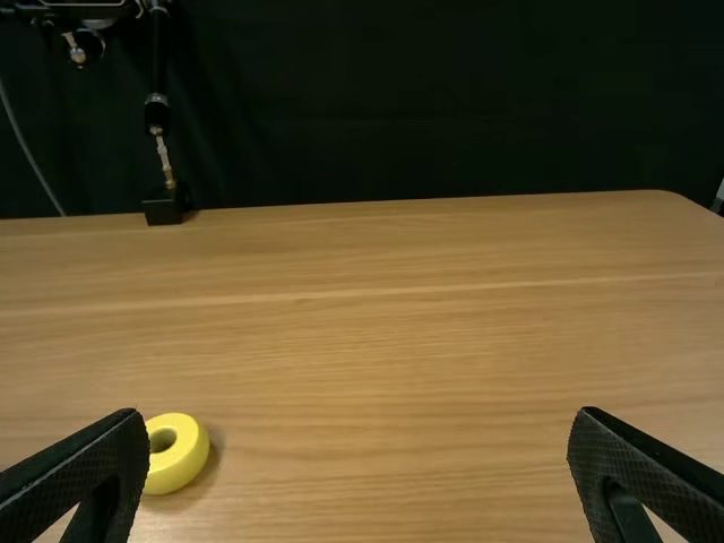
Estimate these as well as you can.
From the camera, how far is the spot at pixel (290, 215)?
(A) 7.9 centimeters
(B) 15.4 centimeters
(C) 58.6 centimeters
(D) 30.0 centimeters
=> (C) 58.6 centimeters
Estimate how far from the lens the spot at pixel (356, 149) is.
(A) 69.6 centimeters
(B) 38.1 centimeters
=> (A) 69.6 centimeters
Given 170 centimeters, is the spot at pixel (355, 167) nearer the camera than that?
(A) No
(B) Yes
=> (B) Yes
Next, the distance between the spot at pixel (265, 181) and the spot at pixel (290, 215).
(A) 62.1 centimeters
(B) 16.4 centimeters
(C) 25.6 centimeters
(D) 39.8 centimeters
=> (B) 16.4 centimeters
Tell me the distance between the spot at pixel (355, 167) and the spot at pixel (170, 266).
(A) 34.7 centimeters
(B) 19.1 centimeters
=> (A) 34.7 centimeters
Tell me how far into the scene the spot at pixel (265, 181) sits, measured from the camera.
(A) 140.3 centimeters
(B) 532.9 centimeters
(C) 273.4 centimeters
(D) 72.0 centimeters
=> (D) 72.0 centimeters
